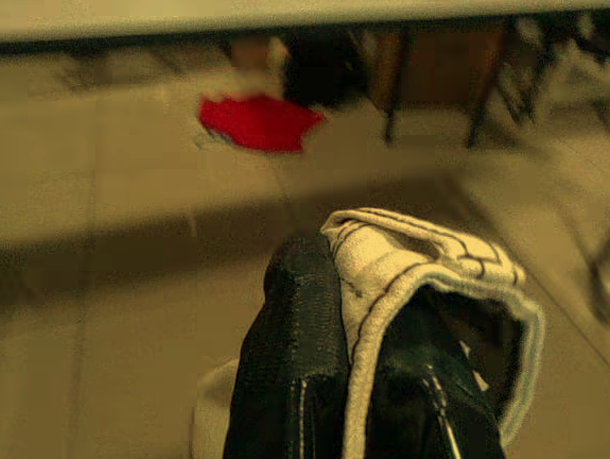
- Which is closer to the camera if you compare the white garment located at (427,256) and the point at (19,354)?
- I'd say the white garment located at (427,256).
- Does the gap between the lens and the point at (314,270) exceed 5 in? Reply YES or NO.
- NO
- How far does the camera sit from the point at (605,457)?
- The point at (605,457) sits about 31.5 in away.
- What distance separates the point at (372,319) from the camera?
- Close to 2.4 in.
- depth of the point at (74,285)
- About 37.6 in.
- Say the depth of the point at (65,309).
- Roughly 36.0 in from the viewpoint.
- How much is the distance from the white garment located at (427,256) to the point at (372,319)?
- My estimate is 0.7 in.
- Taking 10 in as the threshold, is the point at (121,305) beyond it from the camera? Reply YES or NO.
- YES
